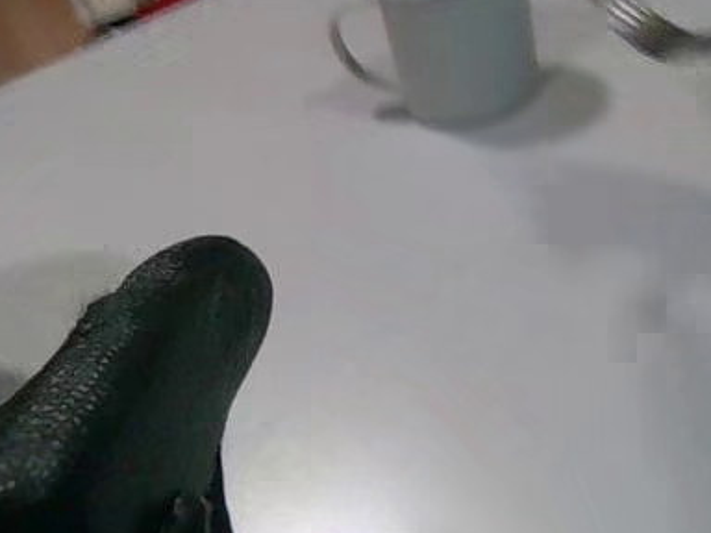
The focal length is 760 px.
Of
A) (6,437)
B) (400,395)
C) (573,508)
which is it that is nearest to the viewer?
(6,437)

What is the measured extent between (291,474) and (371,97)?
0.255 meters

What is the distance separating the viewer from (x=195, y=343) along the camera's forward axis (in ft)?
0.261

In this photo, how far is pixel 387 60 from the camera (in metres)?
0.477

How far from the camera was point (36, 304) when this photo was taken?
371mm

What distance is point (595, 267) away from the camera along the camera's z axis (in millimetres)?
287

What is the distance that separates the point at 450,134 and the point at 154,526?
1.110 feet

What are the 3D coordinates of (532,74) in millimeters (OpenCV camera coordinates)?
(97, -104, 399)

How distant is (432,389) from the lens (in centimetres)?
26.6

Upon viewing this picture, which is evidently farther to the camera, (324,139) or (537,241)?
(324,139)

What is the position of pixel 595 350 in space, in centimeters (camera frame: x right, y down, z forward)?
(8.3, 2.9, 25.7)

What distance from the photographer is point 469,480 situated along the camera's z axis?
0.234 meters

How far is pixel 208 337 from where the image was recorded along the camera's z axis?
0.084 m

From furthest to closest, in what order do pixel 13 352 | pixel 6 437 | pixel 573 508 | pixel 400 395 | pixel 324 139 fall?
pixel 324 139 > pixel 13 352 > pixel 400 395 > pixel 573 508 > pixel 6 437

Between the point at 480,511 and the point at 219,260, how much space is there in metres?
0.159

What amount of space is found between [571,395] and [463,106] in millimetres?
186

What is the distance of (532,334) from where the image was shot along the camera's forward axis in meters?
0.271

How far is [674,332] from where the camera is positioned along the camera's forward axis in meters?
0.251

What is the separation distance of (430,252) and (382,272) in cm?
2.2

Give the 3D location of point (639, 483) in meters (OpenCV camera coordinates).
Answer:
(0.083, 0.063, 0.216)

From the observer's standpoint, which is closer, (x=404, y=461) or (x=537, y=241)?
(x=404, y=461)

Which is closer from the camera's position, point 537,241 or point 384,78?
point 537,241

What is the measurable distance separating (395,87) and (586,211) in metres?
0.173
